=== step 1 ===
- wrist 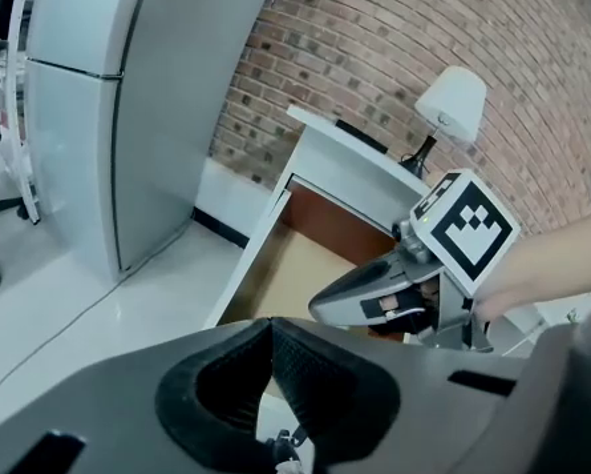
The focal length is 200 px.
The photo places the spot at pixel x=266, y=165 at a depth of 855 mm.
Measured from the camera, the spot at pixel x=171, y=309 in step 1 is 647 mm away.
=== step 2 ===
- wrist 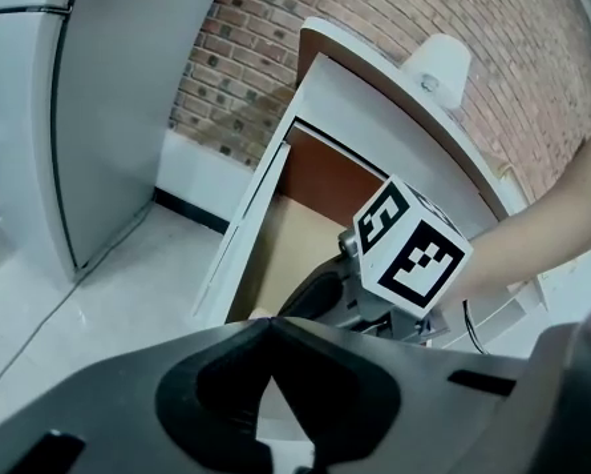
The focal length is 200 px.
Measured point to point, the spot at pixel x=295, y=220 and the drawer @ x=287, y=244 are 50 mm apart.
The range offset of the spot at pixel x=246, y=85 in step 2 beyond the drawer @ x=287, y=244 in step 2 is 280 mm.
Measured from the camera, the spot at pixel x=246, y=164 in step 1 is 865 mm away.
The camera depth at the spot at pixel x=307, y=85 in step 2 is 200 mm.
